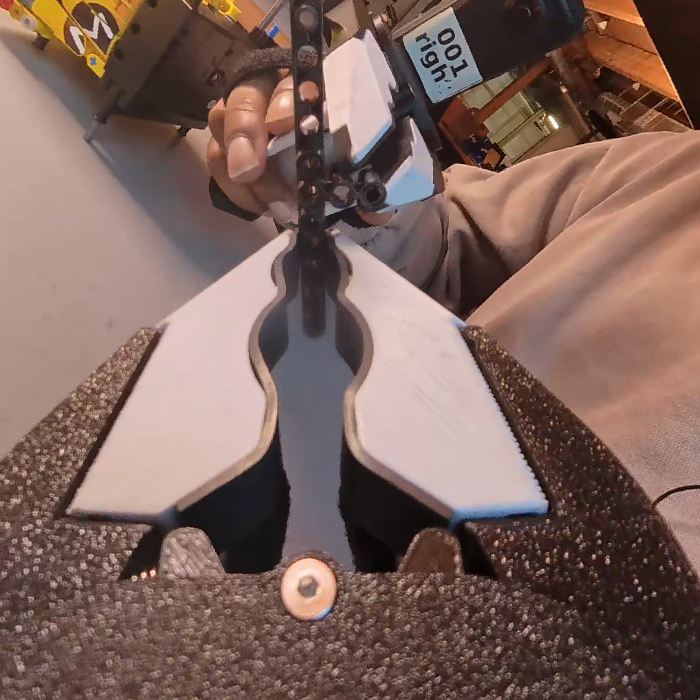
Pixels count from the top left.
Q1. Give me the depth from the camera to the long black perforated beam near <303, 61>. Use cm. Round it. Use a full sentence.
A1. From where the picture was taken, the long black perforated beam near <303, 61> is about 10 cm away.

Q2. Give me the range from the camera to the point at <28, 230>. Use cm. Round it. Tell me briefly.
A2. The point at <28, 230> is at a depth of 19 cm.

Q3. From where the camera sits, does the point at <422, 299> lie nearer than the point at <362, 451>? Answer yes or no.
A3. No

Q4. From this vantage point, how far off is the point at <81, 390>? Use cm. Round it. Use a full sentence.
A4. The z-distance from the camera to the point at <81, 390> is 8 cm.

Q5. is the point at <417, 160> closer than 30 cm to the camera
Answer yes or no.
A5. Yes

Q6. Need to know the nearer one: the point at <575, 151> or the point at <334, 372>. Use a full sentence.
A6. Of the point at <334, 372> and the point at <575, 151>, the one nearer the lens is the point at <334, 372>.

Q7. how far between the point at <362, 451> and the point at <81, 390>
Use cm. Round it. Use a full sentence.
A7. From the point at <362, 451> to the point at <81, 390> it is 5 cm.

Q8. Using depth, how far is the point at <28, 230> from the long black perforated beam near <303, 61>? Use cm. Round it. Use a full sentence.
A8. The distance separating the point at <28, 230> and the long black perforated beam near <303, 61> is roughly 15 cm.

